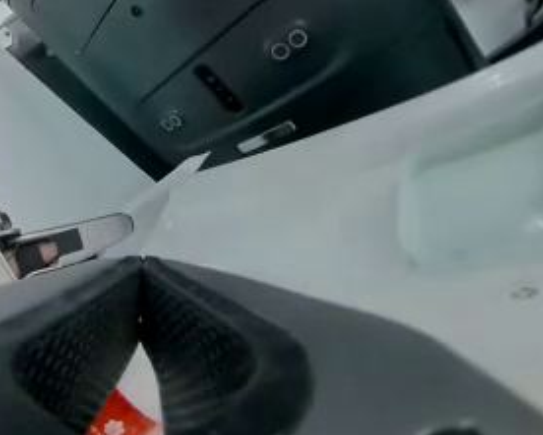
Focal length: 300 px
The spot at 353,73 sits 33.9 cm from the camera.
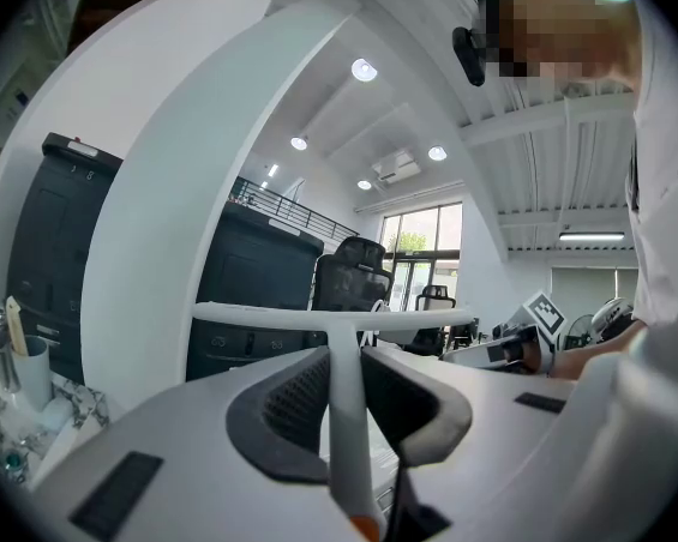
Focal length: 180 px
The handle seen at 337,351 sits 11.1 cm from the camera.
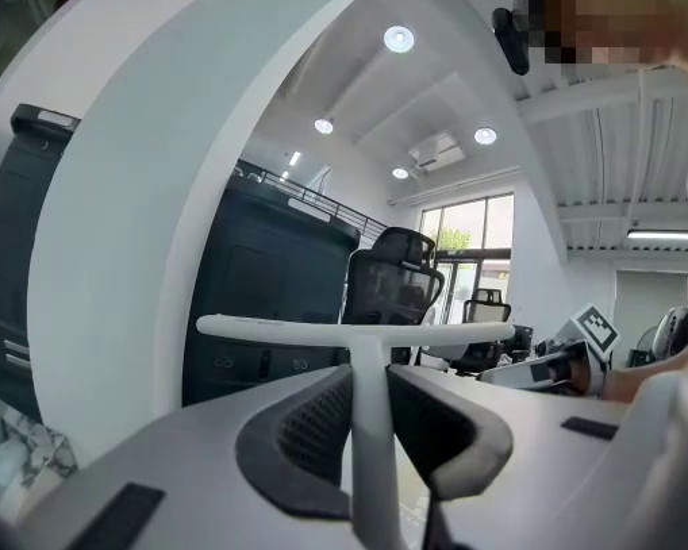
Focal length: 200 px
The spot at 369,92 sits 368.3 cm from the camera.
